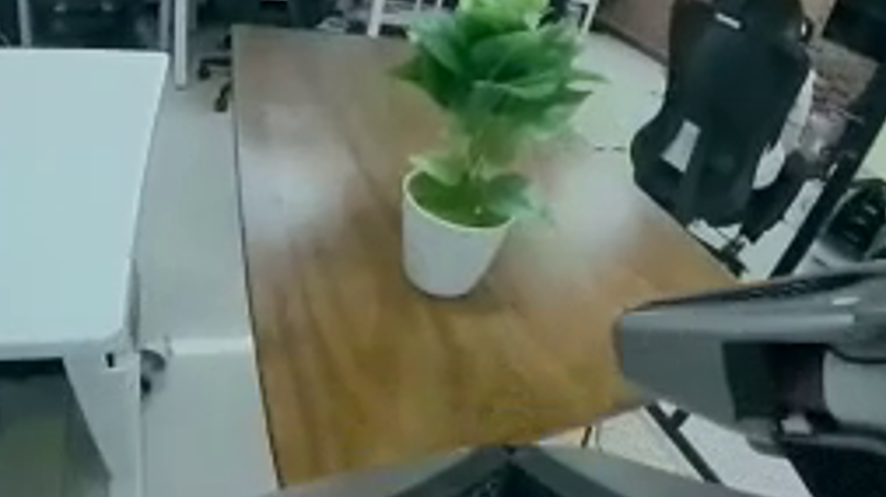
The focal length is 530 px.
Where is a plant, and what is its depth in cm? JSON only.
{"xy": [499, 68], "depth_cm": 40.6}
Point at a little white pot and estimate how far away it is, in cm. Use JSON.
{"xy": [446, 257], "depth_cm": 48.9}
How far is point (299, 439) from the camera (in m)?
0.349
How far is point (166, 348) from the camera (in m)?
1.063
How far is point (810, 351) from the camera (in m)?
0.113
